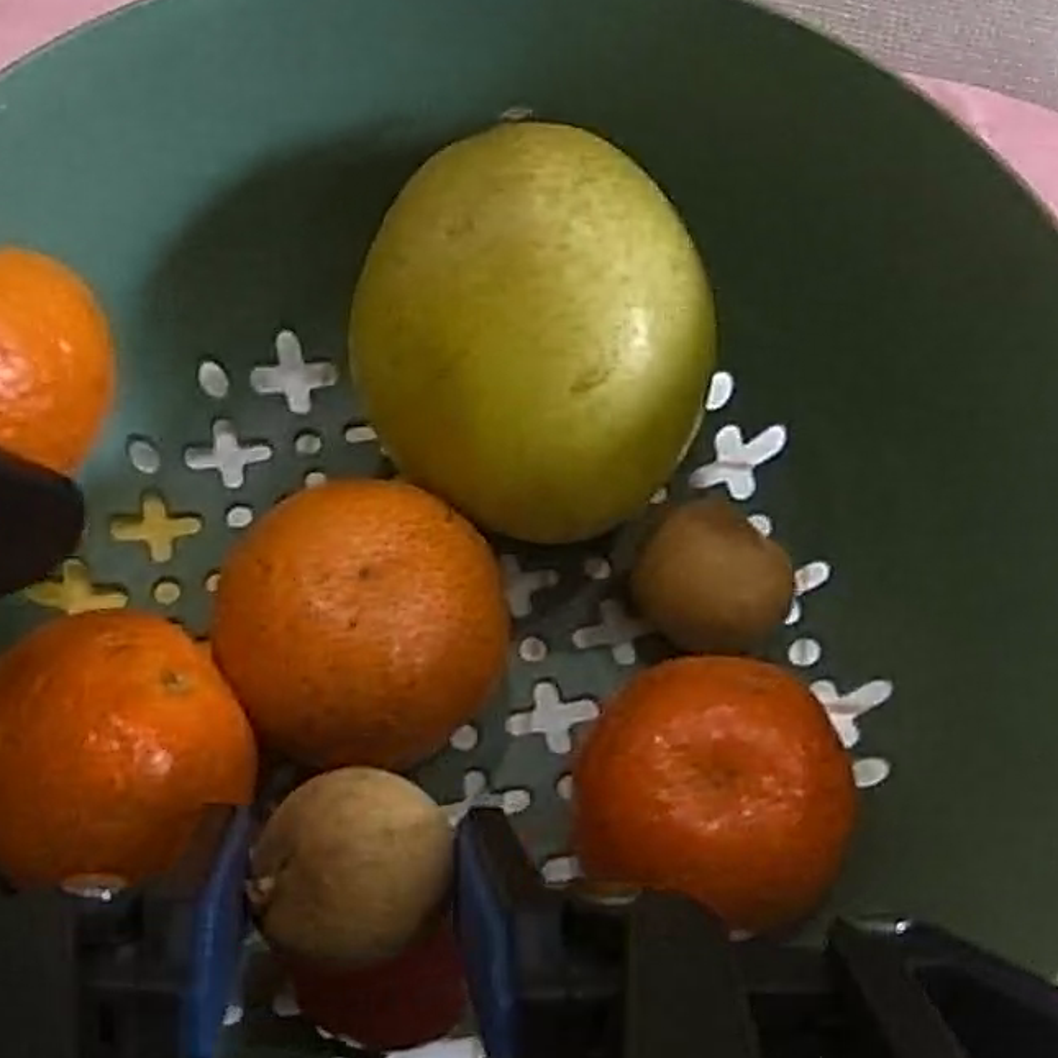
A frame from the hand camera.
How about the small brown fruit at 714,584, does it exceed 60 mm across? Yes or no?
No.
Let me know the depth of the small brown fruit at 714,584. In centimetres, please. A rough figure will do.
~20 cm.
